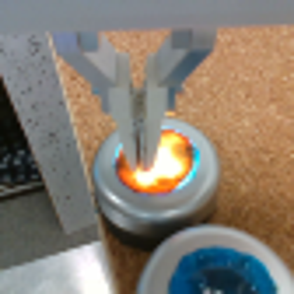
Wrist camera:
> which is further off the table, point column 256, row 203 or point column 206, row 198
Point column 206, row 198.
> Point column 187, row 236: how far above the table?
39mm.
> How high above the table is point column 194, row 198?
36mm.
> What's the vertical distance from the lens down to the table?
188mm.
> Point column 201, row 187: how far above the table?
37mm.
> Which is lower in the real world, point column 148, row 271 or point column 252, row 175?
Point column 252, row 175.
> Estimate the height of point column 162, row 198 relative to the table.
38mm.
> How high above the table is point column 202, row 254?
44mm.
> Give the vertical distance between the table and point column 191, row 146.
41mm.
